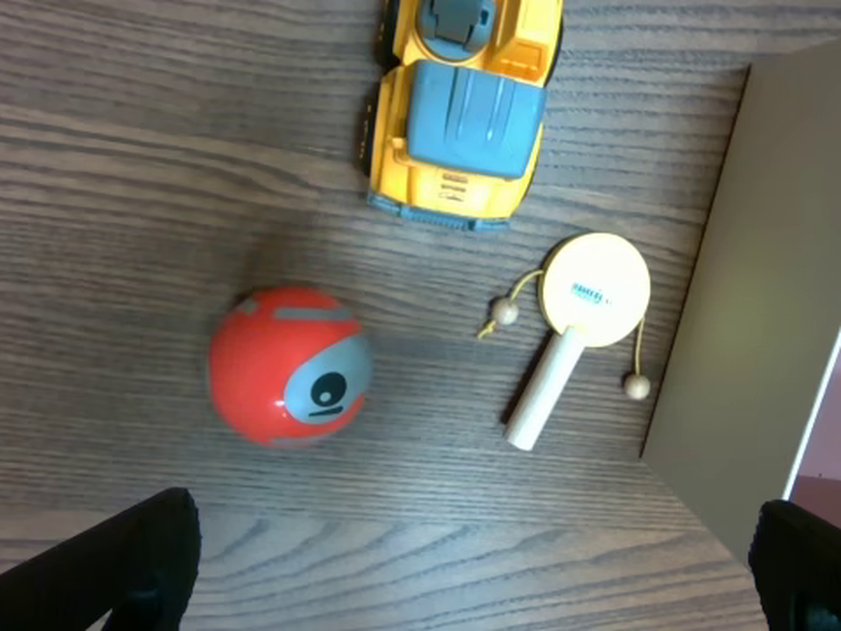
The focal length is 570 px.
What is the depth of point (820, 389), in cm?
18.3
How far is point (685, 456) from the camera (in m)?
0.248
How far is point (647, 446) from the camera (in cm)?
27.9
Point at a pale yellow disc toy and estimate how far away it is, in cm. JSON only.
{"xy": [594, 288], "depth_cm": 24.8}
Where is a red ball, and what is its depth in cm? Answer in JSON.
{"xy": [291, 353], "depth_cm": 18.6}
